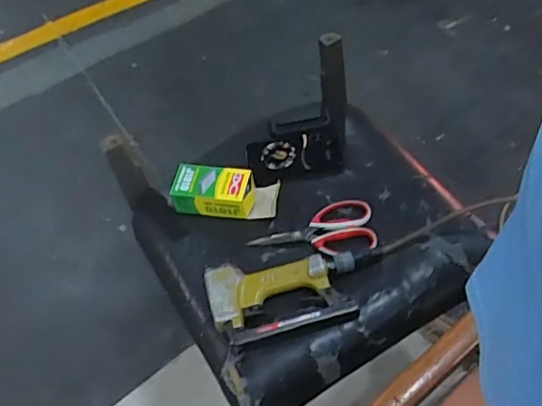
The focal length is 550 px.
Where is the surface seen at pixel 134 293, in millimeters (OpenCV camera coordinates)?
(-332, 219, 1334)

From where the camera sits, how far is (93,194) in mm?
1475

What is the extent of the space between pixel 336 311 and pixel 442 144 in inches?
34.57

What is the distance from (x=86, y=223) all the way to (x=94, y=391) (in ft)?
1.598

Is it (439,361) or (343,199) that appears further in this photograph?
(343,199)

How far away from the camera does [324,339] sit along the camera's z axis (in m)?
0.729

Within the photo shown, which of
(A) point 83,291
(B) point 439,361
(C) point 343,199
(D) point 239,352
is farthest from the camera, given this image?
(A) point 83,291

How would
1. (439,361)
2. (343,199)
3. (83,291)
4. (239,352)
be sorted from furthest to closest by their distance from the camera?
(83,291) > (343,199) > (239,352) > (439,361)

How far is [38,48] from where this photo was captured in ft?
6.658

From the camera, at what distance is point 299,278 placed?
2.486 ft

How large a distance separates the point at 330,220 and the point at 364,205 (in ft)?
0.188

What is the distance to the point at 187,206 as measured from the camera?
0.871 metres

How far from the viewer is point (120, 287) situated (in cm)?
136.6

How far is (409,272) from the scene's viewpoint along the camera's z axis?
0.767 meters

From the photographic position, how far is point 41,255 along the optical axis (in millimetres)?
1441

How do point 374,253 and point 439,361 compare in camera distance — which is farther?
point 374,253

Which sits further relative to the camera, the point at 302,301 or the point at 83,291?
the point at 83,291

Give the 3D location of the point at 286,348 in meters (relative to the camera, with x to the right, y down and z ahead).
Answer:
(0.021, 0.193, 0.725)

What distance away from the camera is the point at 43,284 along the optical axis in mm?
1438

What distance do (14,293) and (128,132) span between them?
618mm

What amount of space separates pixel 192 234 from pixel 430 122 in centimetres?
97.3

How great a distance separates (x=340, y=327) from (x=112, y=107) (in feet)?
4.292

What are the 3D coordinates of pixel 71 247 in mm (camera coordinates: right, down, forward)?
(-562, 125, 1554)
